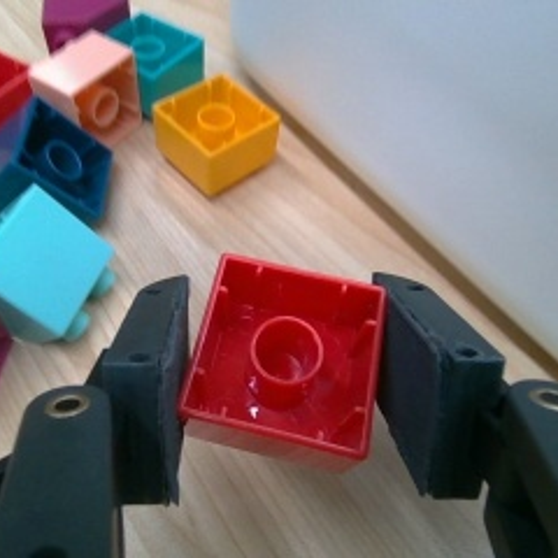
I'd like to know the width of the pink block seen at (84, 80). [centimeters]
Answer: 3.6 centimeters
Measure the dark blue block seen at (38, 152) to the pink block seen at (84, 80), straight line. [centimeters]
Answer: 2.8 centimeters
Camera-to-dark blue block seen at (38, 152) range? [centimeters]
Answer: 16.2 centimeters
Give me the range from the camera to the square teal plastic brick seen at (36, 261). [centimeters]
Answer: 13.2 centimeters
